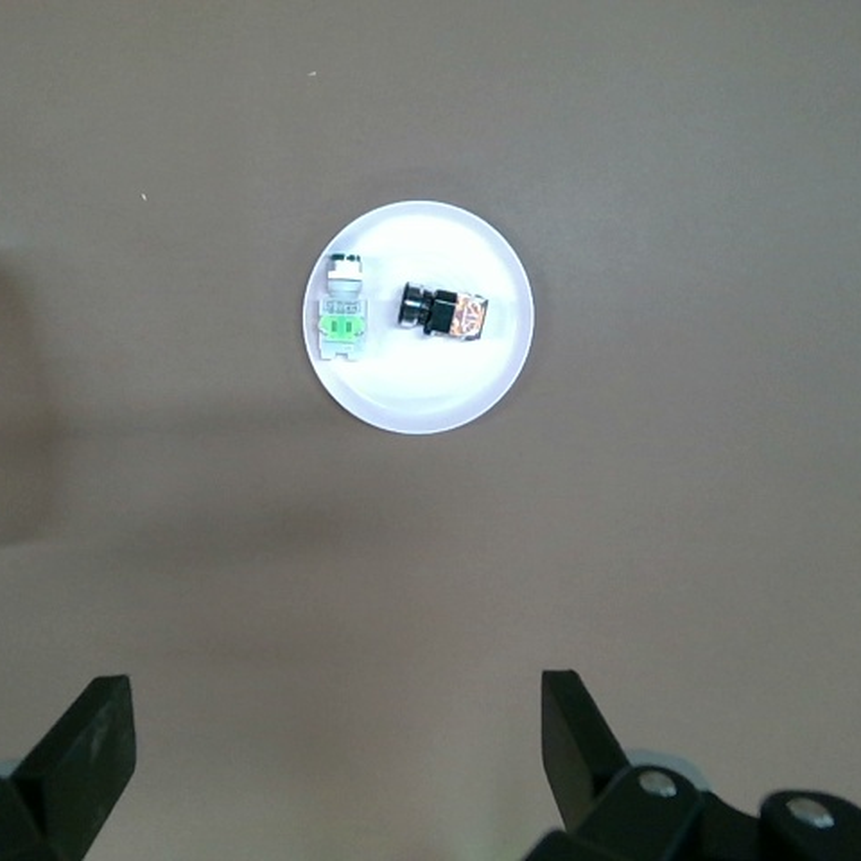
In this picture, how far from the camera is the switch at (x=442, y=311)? 55.1 centimeters.
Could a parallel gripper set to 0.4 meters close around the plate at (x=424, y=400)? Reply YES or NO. YES.
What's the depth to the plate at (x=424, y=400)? 58.3 centimeters.
